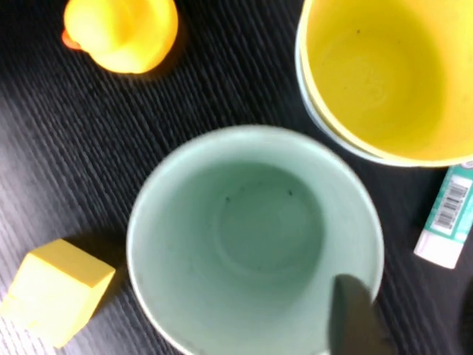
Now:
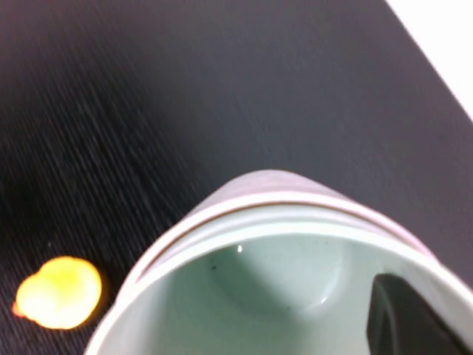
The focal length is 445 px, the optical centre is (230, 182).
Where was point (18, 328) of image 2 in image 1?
[75, 72]
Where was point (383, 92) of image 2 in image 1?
out of view
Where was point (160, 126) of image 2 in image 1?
out of view
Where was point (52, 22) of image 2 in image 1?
out of view
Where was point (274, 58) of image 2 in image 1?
out of view
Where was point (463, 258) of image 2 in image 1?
out of view
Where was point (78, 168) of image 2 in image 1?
out of view
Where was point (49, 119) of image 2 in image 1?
out of view
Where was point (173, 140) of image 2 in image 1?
out of view
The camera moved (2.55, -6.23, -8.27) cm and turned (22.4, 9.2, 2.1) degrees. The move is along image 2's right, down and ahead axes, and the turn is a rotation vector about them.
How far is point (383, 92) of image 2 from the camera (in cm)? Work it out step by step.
Match in image 1: out of view, so can't triangulate
Depth ≈ 40.2 cm
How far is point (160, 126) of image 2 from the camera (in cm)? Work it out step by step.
Match in image 1: out of view, so can't triangulate
Depth ≈ 37.0 cm
